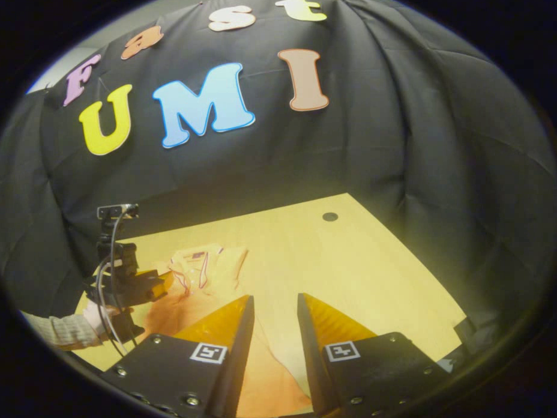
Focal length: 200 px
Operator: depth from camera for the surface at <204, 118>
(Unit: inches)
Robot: The surface at <204, 118> lies at roughly 22.8 inches from the camera.
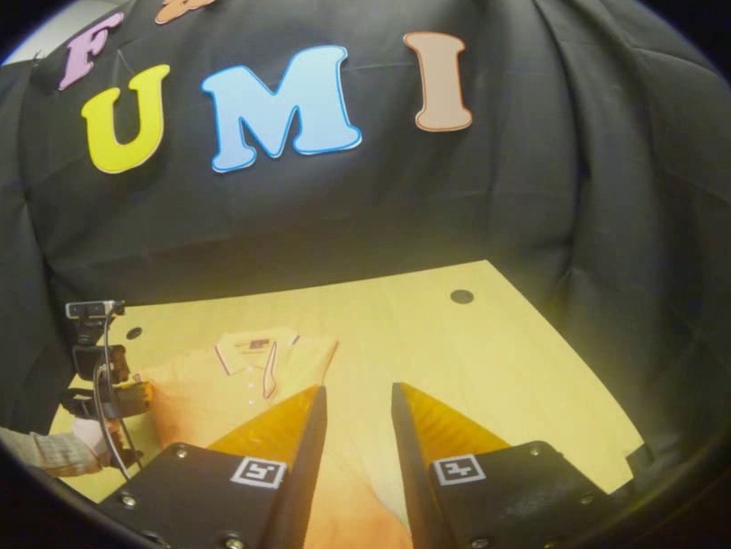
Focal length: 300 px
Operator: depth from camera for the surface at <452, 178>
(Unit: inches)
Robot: The surface at <452, 178> lies at roughly 25.8 inches from the camera.
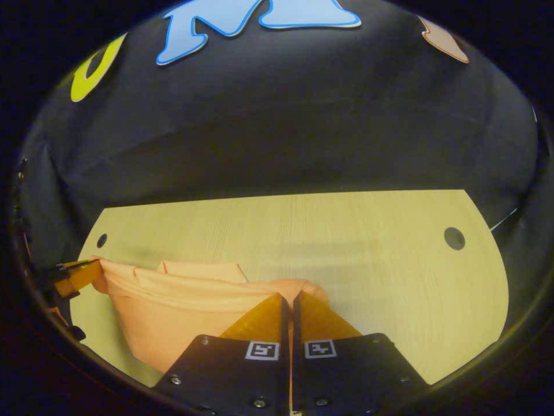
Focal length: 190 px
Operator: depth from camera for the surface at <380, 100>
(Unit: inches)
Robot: The surface at <380, 100> lies at roughly 8.5 inches from the camera.
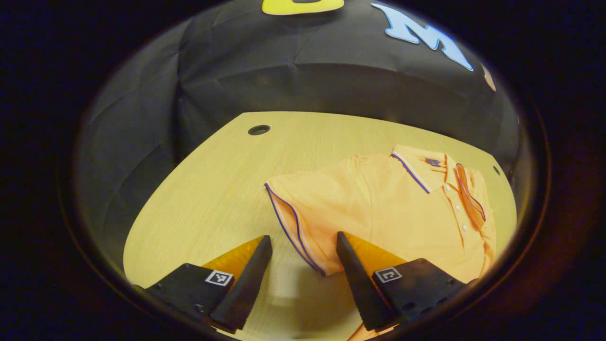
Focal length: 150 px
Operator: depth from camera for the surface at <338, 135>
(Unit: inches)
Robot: The surface at <338, 135> lies at roughly 13.3 inches from the camera.
